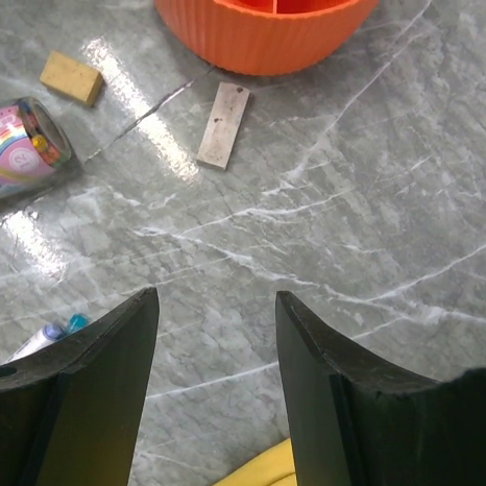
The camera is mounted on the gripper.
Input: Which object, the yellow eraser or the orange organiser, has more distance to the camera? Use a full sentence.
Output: Comparing how far the yellow eraser and the orange organiser are from the camera, the farther is the yellow eraser.
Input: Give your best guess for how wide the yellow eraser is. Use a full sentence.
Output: From the image, the width of the yellow eraser is estimated at 0.9 in.
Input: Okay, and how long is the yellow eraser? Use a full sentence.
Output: The maximum extent of the yellow eraser is roughly 1.4 in.
